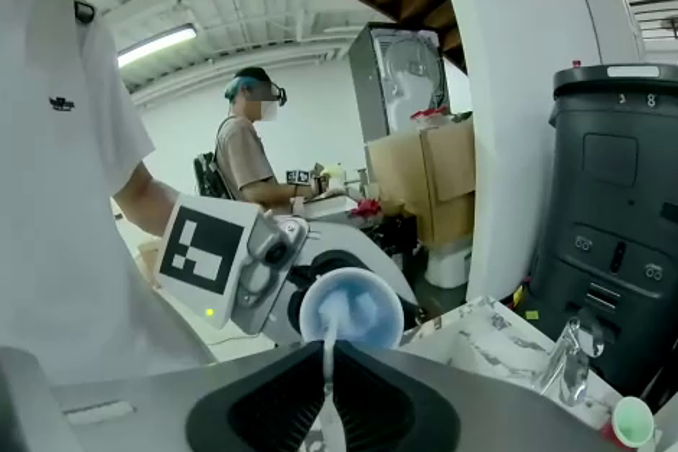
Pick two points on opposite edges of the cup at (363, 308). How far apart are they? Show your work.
Physical span ~ 7.2 cm
Edges: (300, 308), (401, 308)
Span in pixels = 401 - 300 = 101 px
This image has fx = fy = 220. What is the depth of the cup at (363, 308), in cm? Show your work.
Distance = focal length * physical span / span in pixels = 220 * 7.2 / 101 = 15.7 cm
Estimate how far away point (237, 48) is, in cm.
234.3
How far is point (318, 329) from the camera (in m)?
0.157
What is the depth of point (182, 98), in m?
2.559
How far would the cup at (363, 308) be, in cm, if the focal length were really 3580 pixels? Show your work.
Distance = focal length * physical span / span in pixels = 3580 * 7.2 / 101 = 255.2 cm
